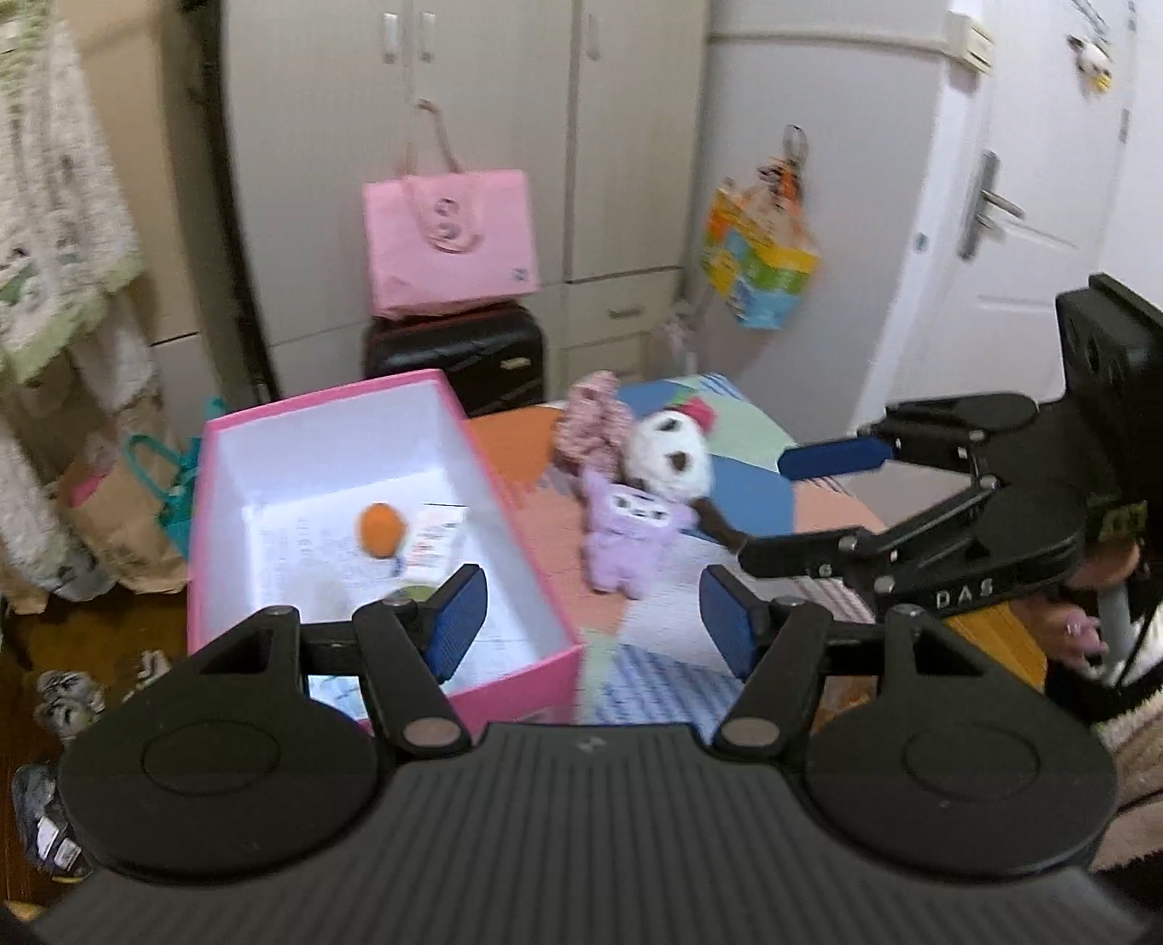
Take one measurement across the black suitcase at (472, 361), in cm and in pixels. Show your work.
True size ~ 35.9 cm
Edges: (362, 375), (546, 352)
Size in pixels = sqrt((546 - 362)**2 + (375 - 352)**2) = 185 px
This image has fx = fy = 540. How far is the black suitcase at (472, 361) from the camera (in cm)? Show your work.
Distance = focal length * true size / size in pixels = 540 * 35.9 / 185 = 104.8 cm
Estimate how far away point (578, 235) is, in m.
1.20
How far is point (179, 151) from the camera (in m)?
0.77
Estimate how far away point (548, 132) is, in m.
1.00
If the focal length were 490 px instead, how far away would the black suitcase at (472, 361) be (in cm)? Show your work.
Distance = focal length * true size / size in pixels = 490 * 35.9 / 185 = 95.1 cm
